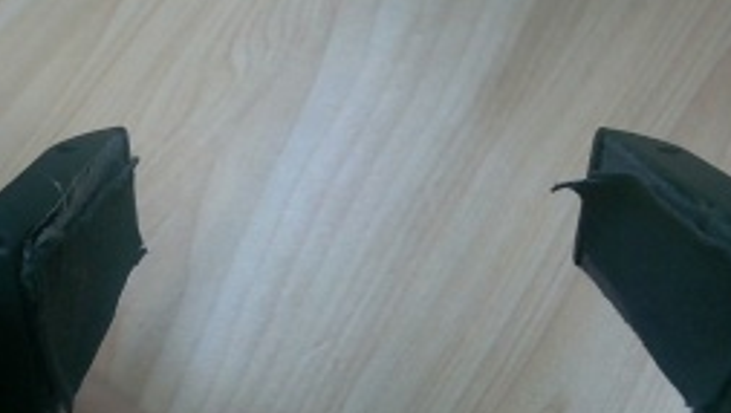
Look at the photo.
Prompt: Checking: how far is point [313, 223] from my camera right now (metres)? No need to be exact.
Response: 0.21 m

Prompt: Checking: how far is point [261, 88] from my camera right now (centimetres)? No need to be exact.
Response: 23 cm

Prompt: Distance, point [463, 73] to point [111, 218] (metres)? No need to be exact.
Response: 0.16 m

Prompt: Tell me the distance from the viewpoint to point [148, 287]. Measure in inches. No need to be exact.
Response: 8 in

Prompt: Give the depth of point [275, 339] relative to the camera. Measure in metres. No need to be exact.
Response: 0.19 m

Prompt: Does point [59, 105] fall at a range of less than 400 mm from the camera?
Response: yes

